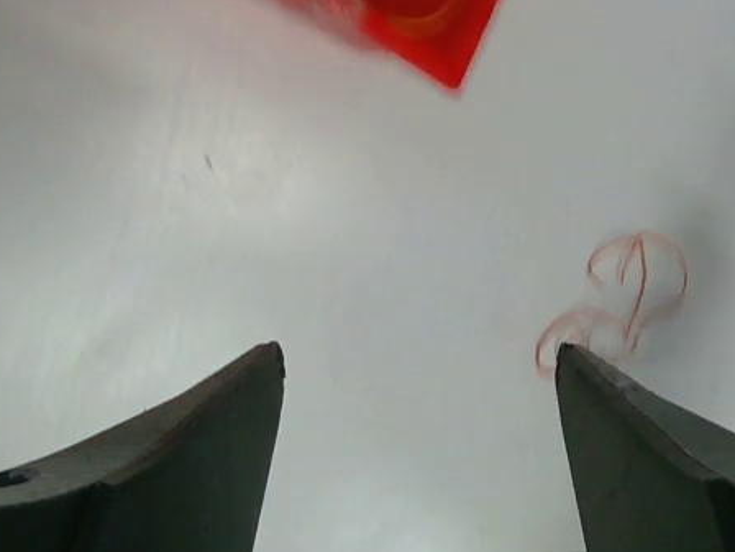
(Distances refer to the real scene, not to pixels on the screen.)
dist pixel (493,46) to pixel (238,160): 0.160m
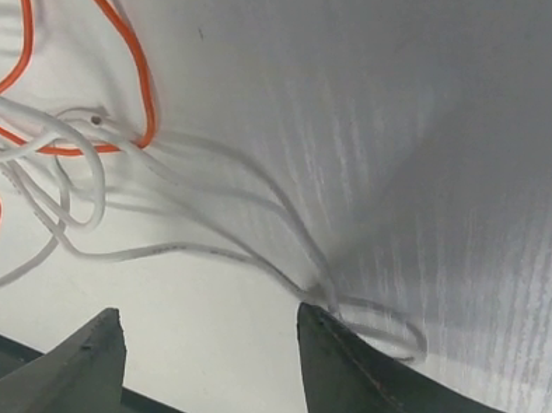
dist pixel (383,359) to pixel (464,294): 0.030m
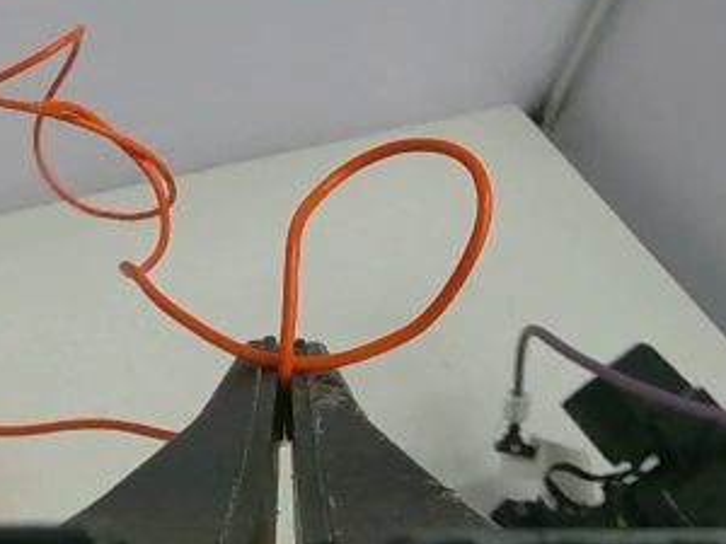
dist pixel (277,303) to pixel (390,467): 0.738m
